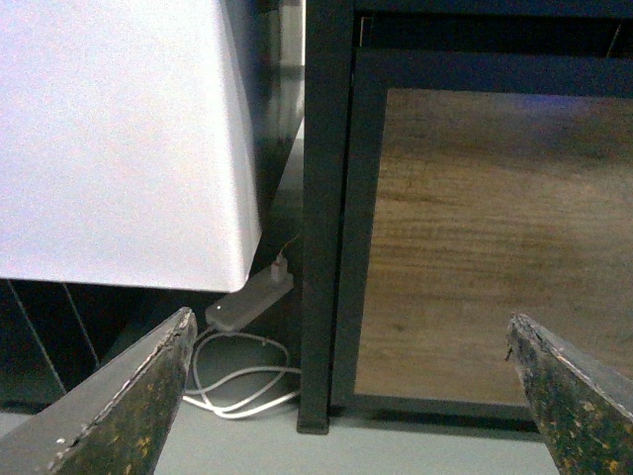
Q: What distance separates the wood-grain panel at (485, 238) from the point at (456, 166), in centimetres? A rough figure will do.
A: 9 centimetres
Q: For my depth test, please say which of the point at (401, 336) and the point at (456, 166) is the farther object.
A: the point at (401, 336)
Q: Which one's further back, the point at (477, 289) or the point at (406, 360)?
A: the point at (406, 360)
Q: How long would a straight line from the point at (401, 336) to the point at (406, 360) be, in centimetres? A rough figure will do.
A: 5 centimetres
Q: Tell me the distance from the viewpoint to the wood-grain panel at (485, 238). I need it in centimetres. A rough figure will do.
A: 42 centimetres
